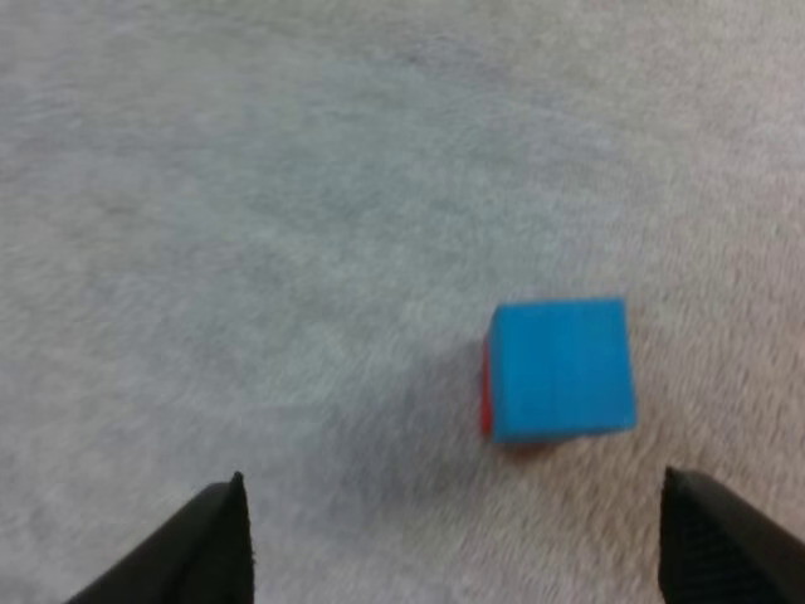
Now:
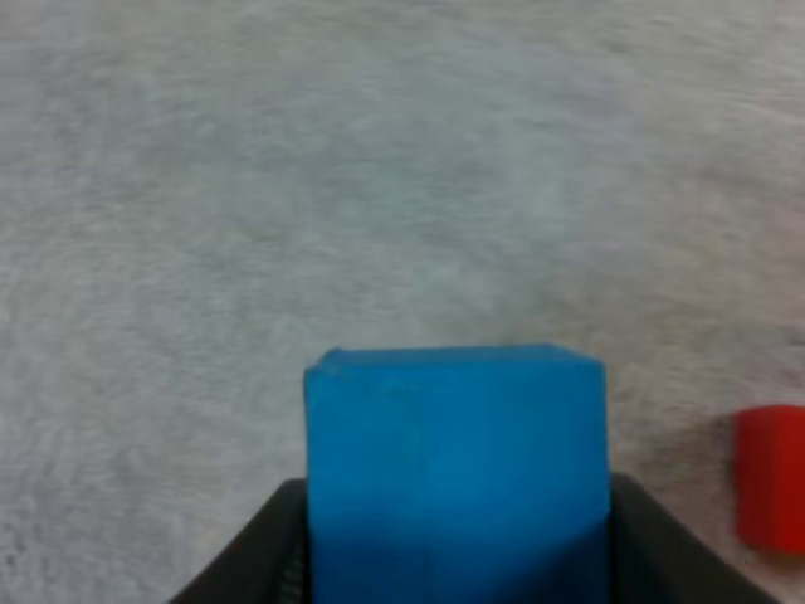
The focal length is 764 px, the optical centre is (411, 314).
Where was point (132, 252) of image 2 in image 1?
[10, 218]
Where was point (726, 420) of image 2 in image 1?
[478, 344]
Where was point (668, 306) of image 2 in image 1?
[438, 259]
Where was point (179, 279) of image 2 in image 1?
[48, 240]
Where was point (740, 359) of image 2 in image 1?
[490, 298]
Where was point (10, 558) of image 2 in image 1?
out of view
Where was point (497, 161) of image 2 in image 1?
[311, 149]
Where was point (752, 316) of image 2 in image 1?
[501, 266]
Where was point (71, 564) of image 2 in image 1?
out of view
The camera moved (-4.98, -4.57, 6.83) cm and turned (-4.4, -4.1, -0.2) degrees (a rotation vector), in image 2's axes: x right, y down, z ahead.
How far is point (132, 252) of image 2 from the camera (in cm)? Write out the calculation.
Same point in image 1: (10, 218)
Lens distortion: small
With the camera's turn undone = (10, 218) rotated by (4.4, 4.1, 0.2) degrees = (73, 161)
Disparity in y = 161 − 252 = -91 px
Pixels from centre = 161 − 314 = -153 px
Depth = (focal length × move down − pixels from centre × move ahead) ÷ disparity = (764 × (-4.57) − (-153) × 6.83) ÷ (-91) = (-3491.48 − (-1044.99)) ÷ (-91) = -2446.49 ÷ (-91) = 26.9 cm
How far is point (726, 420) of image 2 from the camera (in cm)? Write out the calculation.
Same point in image 1: (478, 344)
Lens distortion: small
With the camera's turn undone = (478, 344) rotated by (4.4, 4.1, 0.2) degrees = (534, 286)
Disparity in x = 534 − 726 = -192 px
Pixels from centre = 534 − 411 = 123 px
Depth = (focal length × move right − pixels from centre × move ahead) ÷ disparity = (764 × (-4.98) − 123 × 6.83) ÷ (-192) = (-3804.72 − 840.09) ÷ (-192) = -4644.81 ÷ (-192) = 24.2 cm
